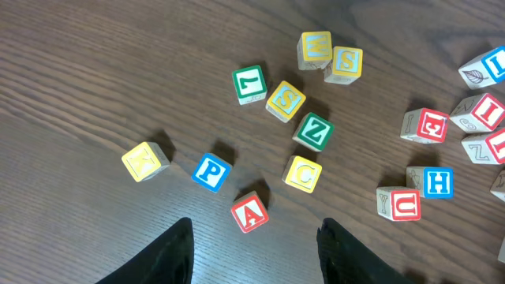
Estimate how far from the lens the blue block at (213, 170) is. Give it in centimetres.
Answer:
26 centimetres.
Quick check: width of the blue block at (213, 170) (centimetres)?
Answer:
3 centimetres.
